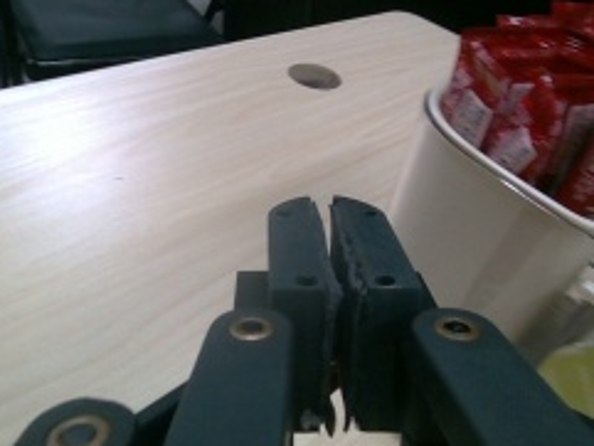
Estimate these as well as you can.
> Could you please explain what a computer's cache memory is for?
Cache memory keeps frequently used data close to the processor so that it can be accessed more quickly.
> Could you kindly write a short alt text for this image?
A dark robotic gripper above a pale table, beside a white container of red packets.
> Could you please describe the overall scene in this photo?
A dark gripper with its two fingers nearly closed is held over a light wooden-looking table. To the right is a white container filled with shiny red packets, with part of a clear and yellow-green item below it. A dark seat is visible in the background, and the table has a round hole near its far edge.
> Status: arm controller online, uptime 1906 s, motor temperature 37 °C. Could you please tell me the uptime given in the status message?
The uptime given is 1906 s.
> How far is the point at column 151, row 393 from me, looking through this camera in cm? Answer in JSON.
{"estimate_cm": 22.8}
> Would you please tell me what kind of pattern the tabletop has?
The tabletop has a pale, streaky wood-grain pattern.
